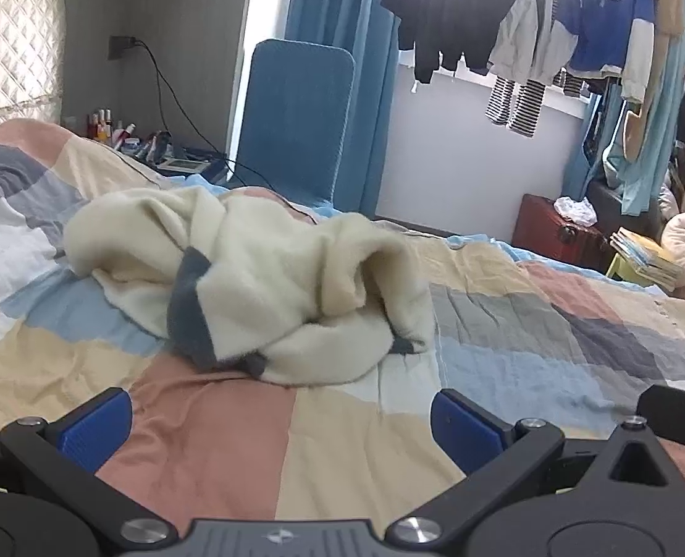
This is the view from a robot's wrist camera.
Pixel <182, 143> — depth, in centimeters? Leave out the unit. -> 152.3
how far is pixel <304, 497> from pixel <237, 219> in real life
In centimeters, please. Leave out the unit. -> 33.7
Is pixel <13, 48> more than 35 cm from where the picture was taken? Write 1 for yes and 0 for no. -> 1
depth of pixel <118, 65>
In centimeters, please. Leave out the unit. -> 138.5
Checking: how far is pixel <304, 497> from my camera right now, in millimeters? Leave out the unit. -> 326
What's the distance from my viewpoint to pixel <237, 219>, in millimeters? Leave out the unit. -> 543
